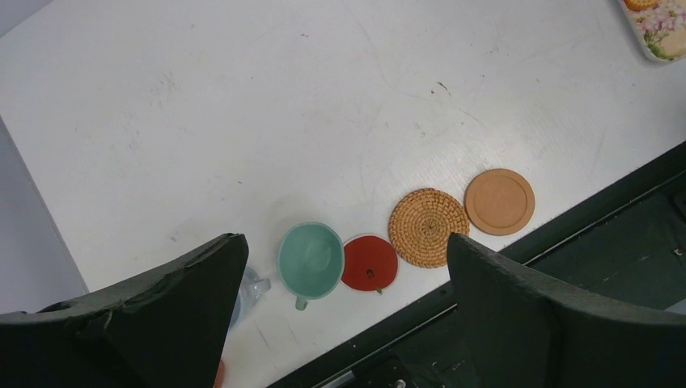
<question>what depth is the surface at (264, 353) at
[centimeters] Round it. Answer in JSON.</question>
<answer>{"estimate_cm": 50}</answer>
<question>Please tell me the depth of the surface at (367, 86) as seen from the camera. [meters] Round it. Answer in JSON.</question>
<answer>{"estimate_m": 0.50}</answer>
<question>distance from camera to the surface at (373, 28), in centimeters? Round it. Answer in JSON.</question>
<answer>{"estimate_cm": 51}</answer>
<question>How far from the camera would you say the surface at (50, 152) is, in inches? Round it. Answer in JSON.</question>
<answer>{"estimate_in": 22}</answer>
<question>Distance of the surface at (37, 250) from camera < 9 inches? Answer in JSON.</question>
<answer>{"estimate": false}</answer>
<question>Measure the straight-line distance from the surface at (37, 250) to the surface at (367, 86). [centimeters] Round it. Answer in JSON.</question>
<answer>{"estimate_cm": 58}</answer>
